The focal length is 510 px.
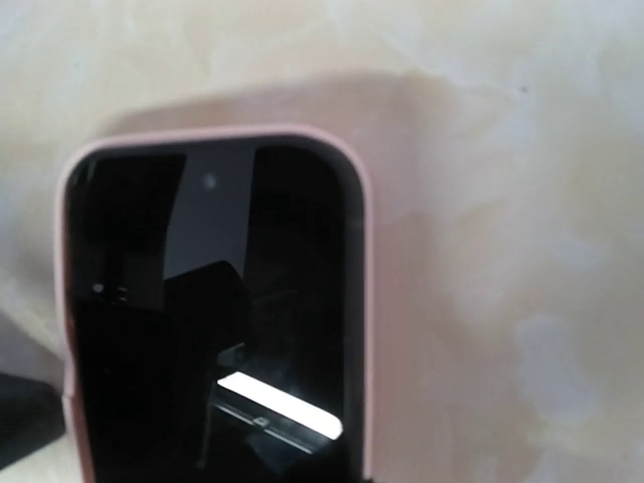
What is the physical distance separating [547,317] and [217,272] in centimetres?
7.0

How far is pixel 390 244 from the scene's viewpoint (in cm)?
10.4

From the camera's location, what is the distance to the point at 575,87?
0.299ft

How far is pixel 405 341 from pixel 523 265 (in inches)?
1.13

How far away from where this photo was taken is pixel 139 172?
114 mm

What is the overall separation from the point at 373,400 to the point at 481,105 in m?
0.065

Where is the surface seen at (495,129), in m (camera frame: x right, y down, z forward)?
(0.035, -0.022, 0.096)

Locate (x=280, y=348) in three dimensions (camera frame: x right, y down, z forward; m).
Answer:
(-0.008, 0.023, 0.110)

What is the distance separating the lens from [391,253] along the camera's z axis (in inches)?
4.10

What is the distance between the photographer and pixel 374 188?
10.4 centimetres

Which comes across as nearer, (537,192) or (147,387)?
(537,192)

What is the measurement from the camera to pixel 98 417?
4.94 inches

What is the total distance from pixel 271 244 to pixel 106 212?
0.043m

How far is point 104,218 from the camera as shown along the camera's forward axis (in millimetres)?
119

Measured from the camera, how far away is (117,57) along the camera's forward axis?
119 millimetres

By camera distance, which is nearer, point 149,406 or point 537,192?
point 537,192

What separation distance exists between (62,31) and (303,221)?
0.282 ft

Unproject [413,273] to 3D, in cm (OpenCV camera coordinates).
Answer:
(2.0, 0.6, 10.3)

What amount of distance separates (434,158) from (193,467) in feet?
0.301

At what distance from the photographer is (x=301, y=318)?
10.8 centimetres
